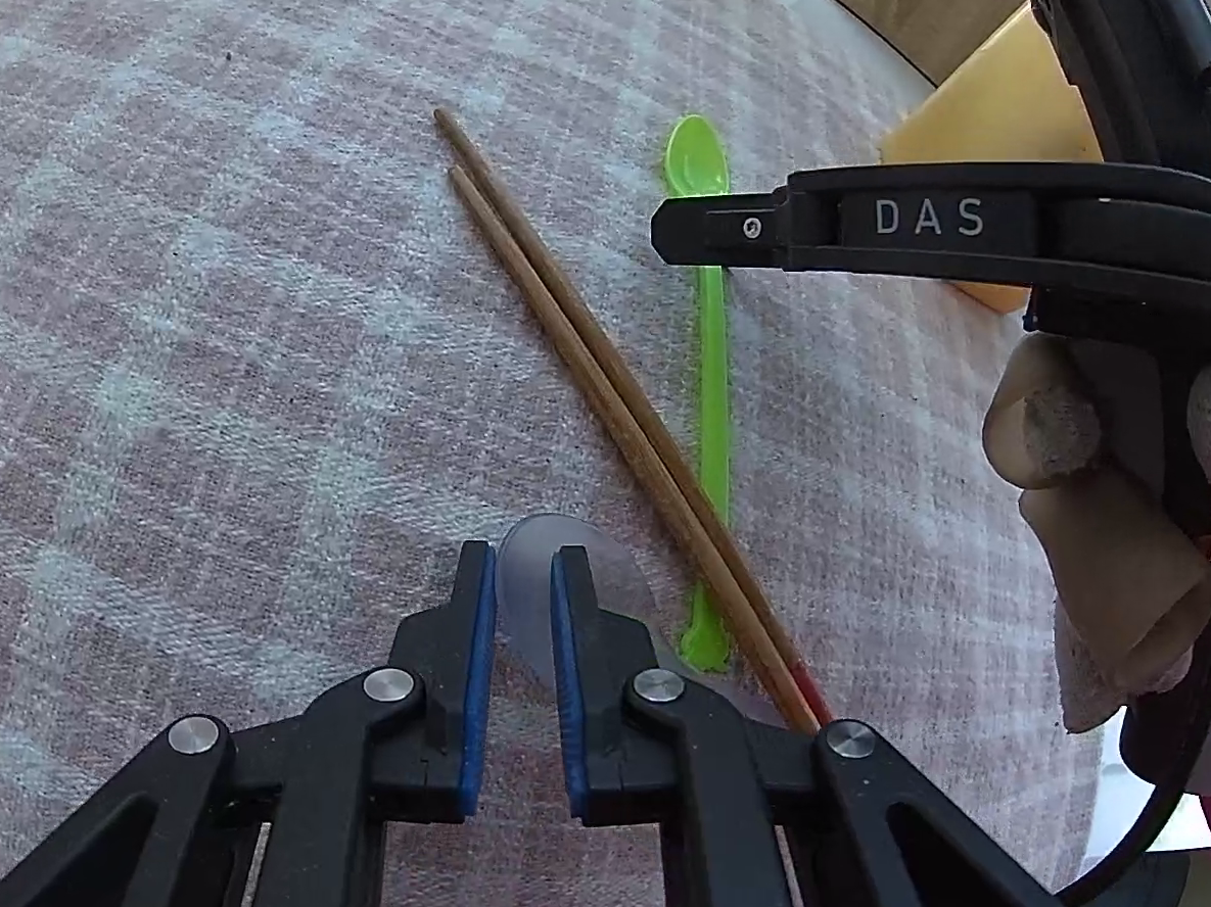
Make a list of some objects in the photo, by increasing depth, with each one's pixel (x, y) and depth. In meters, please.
1. clear plastic spoon: [526, 552]; 0.128 m
2. green plastic spoon: [695, 158]; 0.198 m

